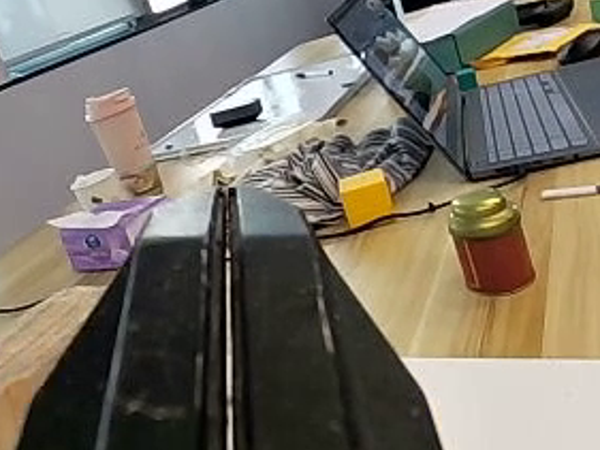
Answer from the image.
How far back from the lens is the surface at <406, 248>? 640 millimetres
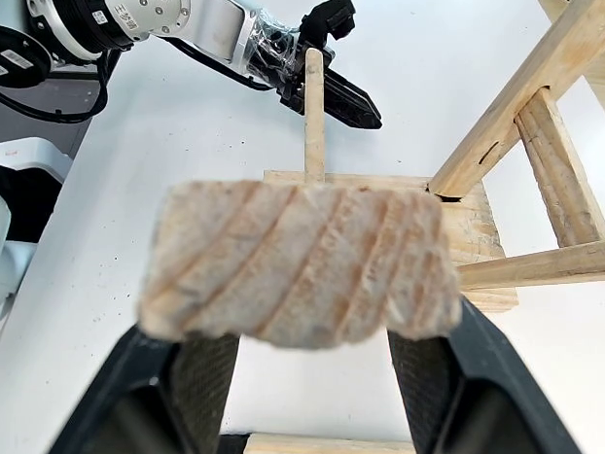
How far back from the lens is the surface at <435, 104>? 394 millimetres
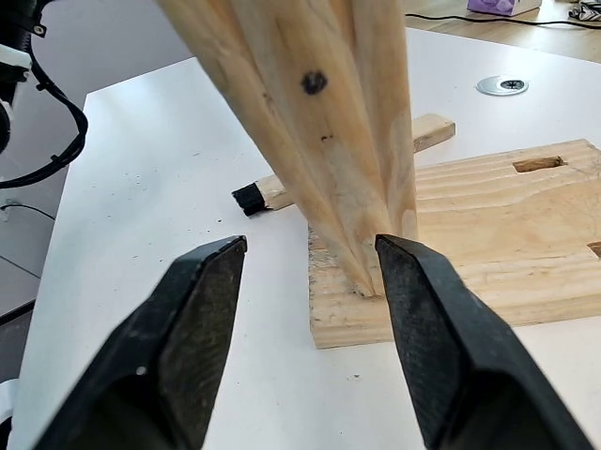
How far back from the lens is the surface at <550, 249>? 168 millimetres
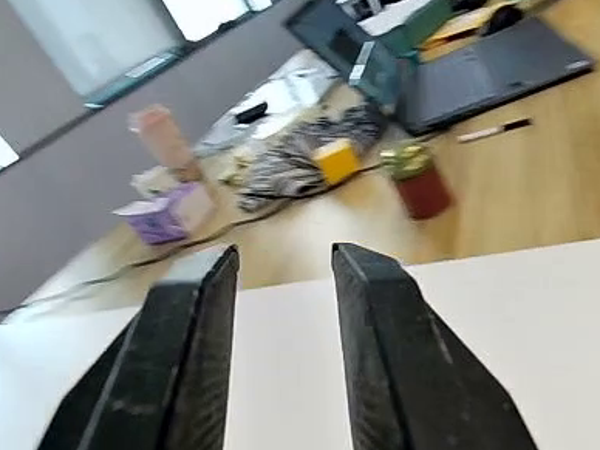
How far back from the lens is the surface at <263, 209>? 760 millimetres
